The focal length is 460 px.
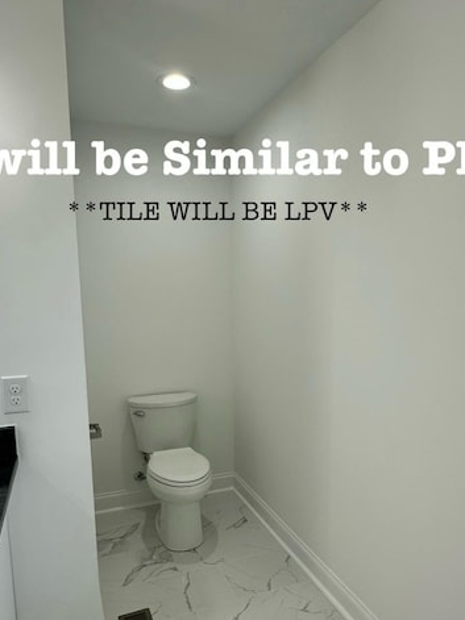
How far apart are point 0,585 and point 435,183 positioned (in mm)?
1706

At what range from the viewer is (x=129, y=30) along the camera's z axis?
1.84 metres

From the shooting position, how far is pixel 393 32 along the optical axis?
64.0 inches

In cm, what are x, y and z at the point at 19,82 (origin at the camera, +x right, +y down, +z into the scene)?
(-64, -67, 147)

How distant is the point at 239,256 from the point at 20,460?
1.80m

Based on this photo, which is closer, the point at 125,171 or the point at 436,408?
the point at 436,408

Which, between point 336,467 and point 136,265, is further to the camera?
point 136,265

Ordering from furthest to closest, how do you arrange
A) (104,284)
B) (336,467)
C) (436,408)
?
1. (104,284)
2. (336,467)
3. (436,408)

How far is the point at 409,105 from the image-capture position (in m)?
1.56

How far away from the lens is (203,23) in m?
1.80

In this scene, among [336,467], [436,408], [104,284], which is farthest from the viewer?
[104,284]

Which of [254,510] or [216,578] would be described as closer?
[216,578]

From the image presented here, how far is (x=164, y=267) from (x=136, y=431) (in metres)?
1.01

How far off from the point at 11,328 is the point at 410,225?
4.37 feet

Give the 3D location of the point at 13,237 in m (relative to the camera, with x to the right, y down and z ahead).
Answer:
(-0.68, -0.21, 1.46)

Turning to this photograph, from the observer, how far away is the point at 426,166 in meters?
1.49

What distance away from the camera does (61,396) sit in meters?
1.52

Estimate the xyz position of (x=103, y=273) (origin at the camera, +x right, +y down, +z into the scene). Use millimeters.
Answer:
(-758, -197, 2749)

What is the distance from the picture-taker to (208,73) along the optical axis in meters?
2.17

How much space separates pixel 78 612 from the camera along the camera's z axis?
5.17 ft

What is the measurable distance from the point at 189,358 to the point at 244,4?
1.89 meters

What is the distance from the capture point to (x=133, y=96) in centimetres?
239

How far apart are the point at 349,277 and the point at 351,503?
0.94 meters
